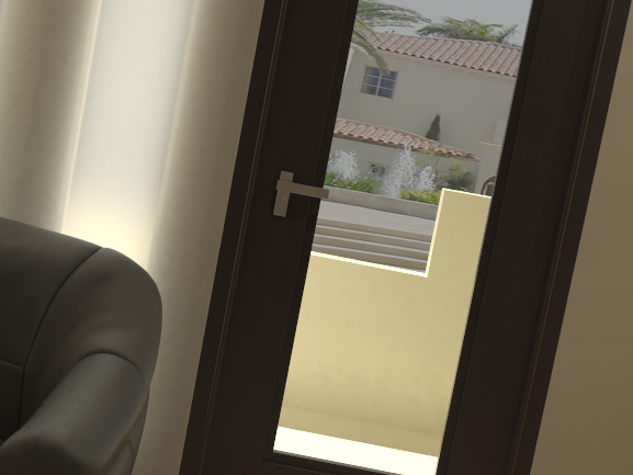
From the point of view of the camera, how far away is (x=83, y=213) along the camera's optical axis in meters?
2.79

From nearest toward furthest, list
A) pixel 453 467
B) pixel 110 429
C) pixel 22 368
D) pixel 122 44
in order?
1. pixel 110 429
2. pixel 22 368
3. pixel 122 44
4. pixel 453 467

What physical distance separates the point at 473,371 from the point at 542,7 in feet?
3.51

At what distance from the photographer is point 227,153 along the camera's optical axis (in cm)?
276

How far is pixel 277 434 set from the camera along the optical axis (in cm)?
295

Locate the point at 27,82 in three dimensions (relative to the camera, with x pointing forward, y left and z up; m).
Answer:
(2.75, 0.82, 0.44)

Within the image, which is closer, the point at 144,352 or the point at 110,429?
the point at 110,429

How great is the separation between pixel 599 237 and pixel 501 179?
320 mm

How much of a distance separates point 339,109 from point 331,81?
88 mm

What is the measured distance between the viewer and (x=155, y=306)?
2.56 metres

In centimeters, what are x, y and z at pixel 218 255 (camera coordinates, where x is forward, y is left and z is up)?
(282, 28, -5)

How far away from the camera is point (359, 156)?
112 inches

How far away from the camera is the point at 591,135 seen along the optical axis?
9.05 feet

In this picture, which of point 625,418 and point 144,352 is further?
point 625,418

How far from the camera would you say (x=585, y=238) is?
9.18 ft

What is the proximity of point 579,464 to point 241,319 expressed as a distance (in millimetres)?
1071

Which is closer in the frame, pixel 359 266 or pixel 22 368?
pixel 22 368

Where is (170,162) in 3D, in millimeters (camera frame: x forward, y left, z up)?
(2771, 418, 214)

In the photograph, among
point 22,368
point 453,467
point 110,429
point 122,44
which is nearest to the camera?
point 110,429

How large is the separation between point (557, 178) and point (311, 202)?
2.34ft

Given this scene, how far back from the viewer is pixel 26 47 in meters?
2.73

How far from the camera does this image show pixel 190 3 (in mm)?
2710

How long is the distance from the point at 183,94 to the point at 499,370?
3.99 feet
